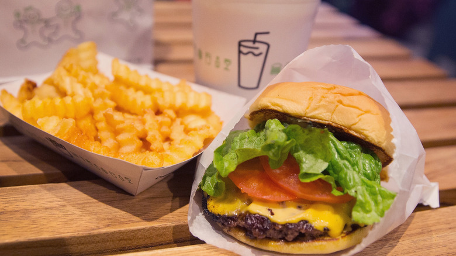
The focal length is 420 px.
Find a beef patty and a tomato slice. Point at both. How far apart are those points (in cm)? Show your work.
Beef patty: at (266, 226), depth ≈ 27.4 cm
Tomato slice: at (299, 186), depth ≈ 28.3 cm
Gap across the image ≈ 3.3 cm
Depth gap = 28.3 − 27.4 = 0.9 cm
Distance = √(gap across the image² + depth gap²) = √(3.3² + 0.9²) = 3.4 cm
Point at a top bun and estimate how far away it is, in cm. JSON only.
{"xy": [328, 113], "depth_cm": 29.0}
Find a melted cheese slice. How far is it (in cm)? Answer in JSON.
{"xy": [285, 211], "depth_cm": 28.0}
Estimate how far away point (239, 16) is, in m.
0.367
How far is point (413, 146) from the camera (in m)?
0.298
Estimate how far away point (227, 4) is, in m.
0.364
